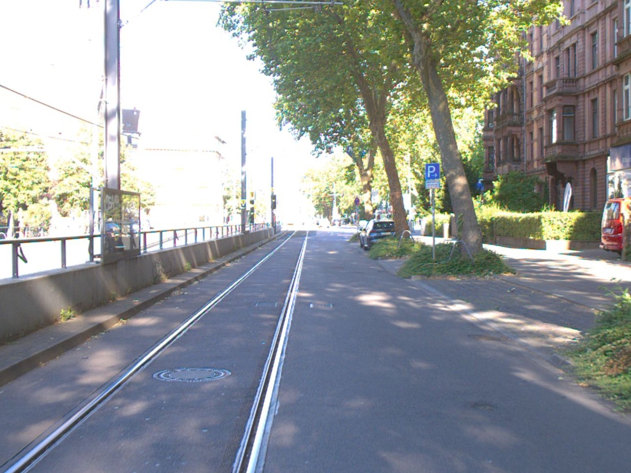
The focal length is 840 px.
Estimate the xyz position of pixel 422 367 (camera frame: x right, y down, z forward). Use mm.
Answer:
(1120, 1301, 8765)

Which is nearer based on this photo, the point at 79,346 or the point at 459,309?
the point at 79,346

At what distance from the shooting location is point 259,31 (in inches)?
1433

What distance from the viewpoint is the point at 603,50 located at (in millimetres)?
45773

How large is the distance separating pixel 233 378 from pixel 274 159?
71.5 metres

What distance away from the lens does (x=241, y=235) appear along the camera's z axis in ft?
135

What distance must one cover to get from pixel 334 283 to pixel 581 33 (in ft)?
114

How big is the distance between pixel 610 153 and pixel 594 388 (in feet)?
114

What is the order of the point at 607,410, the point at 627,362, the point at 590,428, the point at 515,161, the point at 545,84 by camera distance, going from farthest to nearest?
the point at 515,161 > the point at 545,84 > the point at 627,362 > the point at 607,410 > the point at 590,428

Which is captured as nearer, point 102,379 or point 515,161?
point 102,379

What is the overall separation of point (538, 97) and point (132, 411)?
2203 inches

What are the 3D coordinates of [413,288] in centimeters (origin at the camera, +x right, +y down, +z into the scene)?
(221, 112, 1892)

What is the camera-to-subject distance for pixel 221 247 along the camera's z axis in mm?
31710

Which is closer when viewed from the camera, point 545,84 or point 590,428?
point 590,428

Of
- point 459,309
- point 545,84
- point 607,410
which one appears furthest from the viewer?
point 545,84

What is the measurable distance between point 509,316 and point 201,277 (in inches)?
414

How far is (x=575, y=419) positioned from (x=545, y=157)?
47671 mm

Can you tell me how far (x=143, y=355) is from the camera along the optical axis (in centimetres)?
944

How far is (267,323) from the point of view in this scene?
40.2 ft

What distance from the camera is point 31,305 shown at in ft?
33.4

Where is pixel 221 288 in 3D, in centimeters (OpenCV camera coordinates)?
(-206, 110, 1850)

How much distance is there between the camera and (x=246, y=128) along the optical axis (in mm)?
45059

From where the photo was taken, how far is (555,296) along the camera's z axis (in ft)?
51.2
